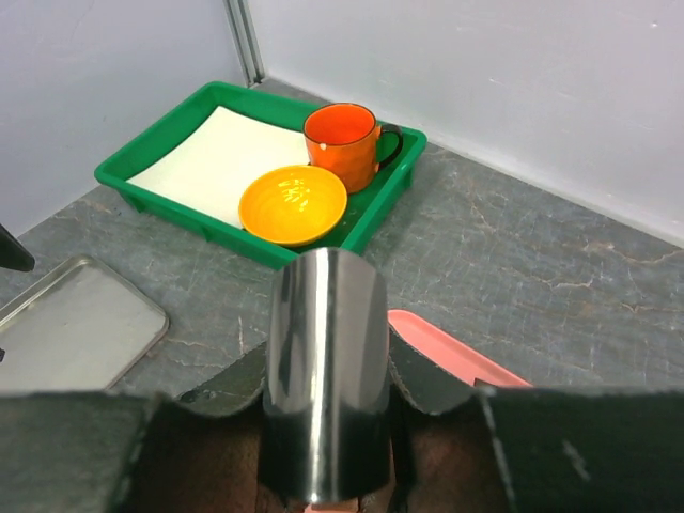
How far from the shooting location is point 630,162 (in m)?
0.470

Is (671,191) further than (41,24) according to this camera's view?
No

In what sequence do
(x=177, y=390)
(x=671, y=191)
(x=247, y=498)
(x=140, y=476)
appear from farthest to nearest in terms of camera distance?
(x=671, y=191) → (x=177, y=390) → (x=247, y=498) → (x=140, y=476)

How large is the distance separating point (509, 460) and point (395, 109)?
2.190 ft

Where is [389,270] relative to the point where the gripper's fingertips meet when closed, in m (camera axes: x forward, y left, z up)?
(0.324, -0.058, 0.005)

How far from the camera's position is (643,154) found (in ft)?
1.491

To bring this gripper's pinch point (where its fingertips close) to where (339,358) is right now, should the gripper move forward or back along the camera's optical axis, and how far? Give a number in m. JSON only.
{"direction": "back", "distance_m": 0.070}

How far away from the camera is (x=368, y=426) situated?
0.075 metres

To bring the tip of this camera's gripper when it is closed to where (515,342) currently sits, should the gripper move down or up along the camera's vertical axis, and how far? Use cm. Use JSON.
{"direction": "down", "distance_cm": 6.3}

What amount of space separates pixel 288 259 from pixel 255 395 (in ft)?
1.128

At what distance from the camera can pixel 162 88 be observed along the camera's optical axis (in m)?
0.697

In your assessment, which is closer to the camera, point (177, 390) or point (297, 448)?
point (297, 448)

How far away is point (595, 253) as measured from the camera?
18.21 inches

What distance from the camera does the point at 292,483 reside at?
0.072m

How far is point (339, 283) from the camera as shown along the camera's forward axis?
0.084 meters

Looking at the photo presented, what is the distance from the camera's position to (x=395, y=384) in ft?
0.271

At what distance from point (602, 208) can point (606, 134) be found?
0.096 metres

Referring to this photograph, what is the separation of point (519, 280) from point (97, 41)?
0.651 m

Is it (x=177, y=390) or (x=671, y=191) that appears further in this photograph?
(x=671, y=191)

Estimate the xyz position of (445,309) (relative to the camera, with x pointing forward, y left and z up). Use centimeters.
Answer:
(43.7, -11.0, -5.5)

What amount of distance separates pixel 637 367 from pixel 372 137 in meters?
0.359

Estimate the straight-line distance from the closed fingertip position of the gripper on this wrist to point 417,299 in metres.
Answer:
0.311

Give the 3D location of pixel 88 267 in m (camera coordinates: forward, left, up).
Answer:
(0.520, 0.316, -0.013)

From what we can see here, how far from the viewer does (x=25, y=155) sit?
58.9 centimetres

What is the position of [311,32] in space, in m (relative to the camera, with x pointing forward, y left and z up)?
(0.663, 0.046, 0.359)

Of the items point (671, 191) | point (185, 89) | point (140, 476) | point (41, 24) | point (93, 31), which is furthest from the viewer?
point (185, 89)

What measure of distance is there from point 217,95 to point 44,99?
9.29 inches
